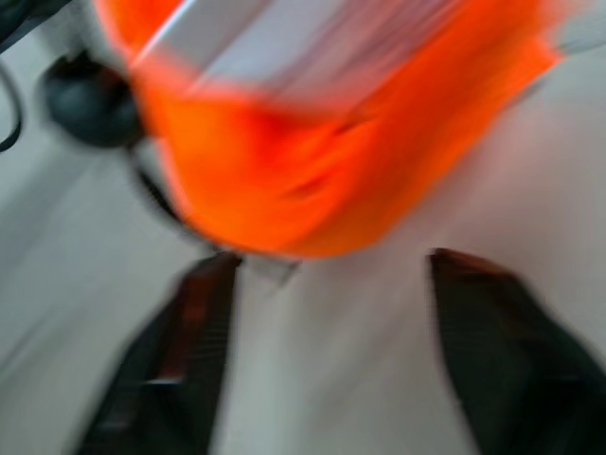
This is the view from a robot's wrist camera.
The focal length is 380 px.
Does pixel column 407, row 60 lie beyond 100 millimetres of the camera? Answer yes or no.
no
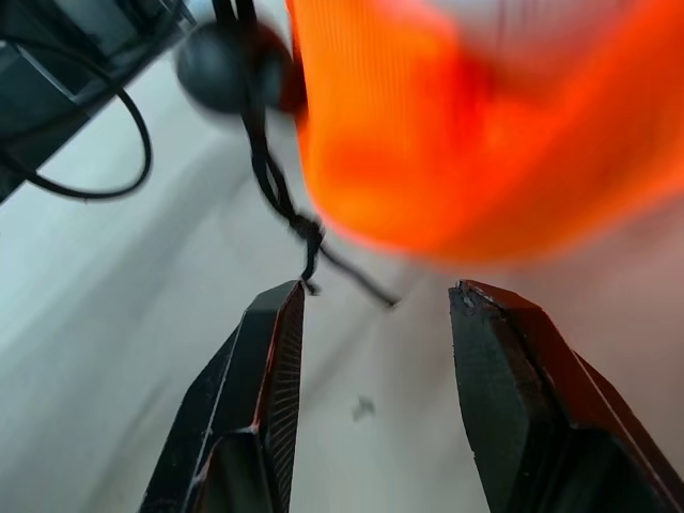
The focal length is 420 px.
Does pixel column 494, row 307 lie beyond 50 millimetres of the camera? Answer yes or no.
yes
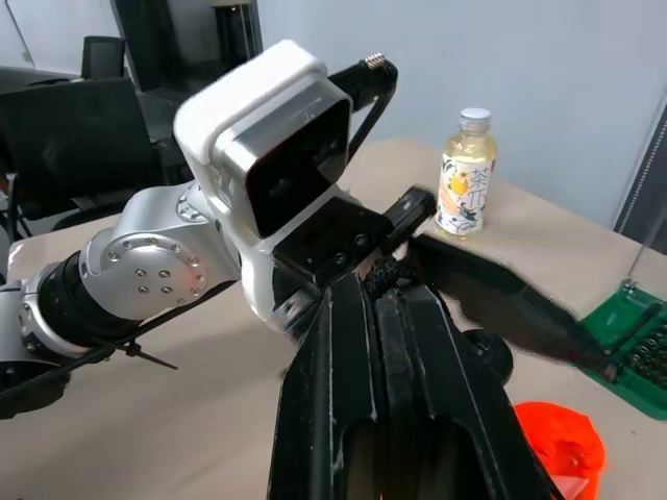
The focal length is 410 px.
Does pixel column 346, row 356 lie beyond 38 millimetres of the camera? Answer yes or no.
yes
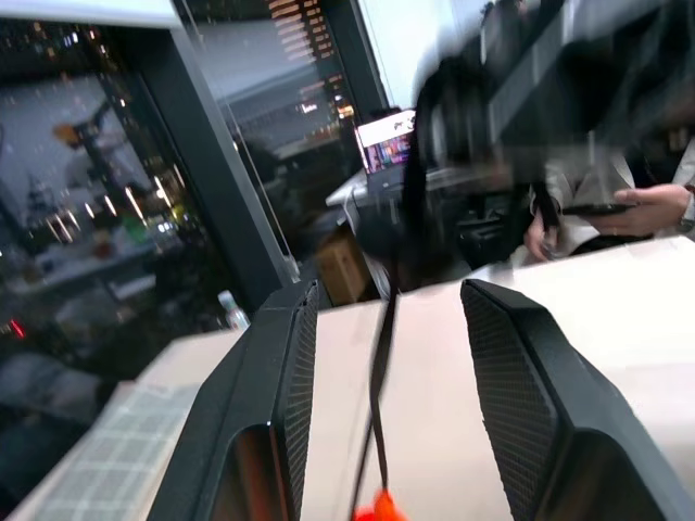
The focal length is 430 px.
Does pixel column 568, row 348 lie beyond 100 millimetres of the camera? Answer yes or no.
no
